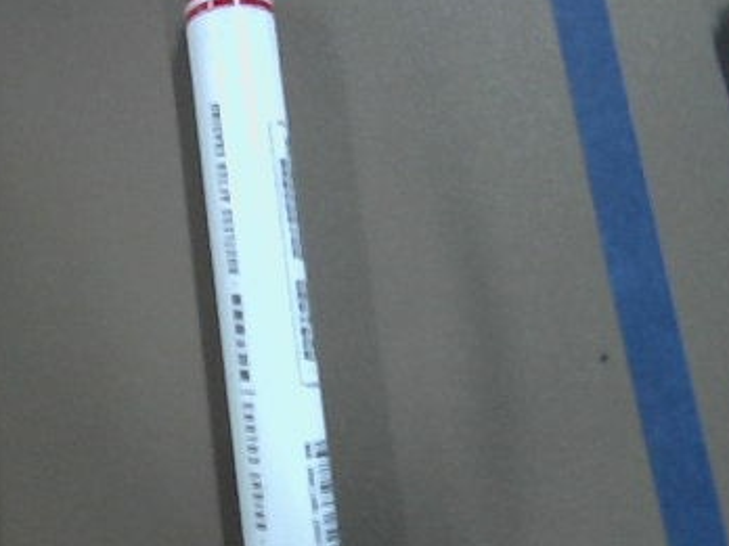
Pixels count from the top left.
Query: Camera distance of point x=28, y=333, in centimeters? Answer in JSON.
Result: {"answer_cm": 16.5}
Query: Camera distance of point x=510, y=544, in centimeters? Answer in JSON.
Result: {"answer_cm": 16.7}
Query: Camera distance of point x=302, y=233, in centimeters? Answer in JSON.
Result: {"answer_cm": 17.3}
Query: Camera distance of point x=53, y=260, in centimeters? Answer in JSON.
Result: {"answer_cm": 16.7}
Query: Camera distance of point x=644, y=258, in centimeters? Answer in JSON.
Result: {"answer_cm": 17.7}
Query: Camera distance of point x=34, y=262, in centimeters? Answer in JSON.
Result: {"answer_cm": 16.7}
